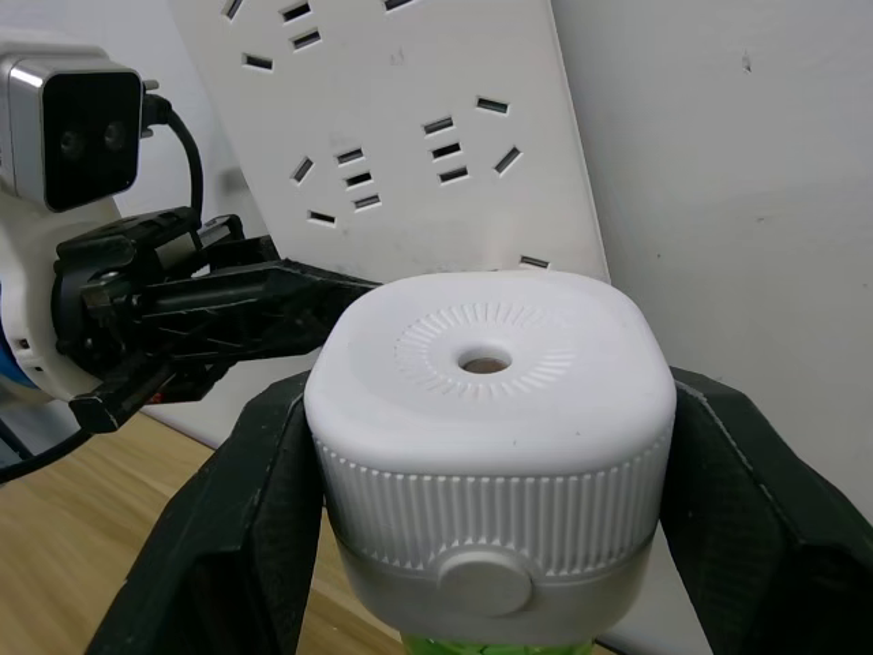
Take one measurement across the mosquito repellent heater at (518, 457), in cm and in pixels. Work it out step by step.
Actual span: about 4.8 cm
Endpoints: (319, 457), (666, 457)
Span in pixels = 666 - 319 = 347 px
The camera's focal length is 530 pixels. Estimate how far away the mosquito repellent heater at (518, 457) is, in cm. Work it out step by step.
Distance from the camera = focal length * actual span / span in pixels = 530 * 4.8 / 347 = 7.3 cm
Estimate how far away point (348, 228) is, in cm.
15.2
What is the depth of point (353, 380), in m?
0.079
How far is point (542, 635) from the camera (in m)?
0.077
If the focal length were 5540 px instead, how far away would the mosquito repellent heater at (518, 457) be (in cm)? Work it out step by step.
Distance from the camera = focal length * actual span / span in pixels = 5540 * 4.8 / 347 = 76.6 cm
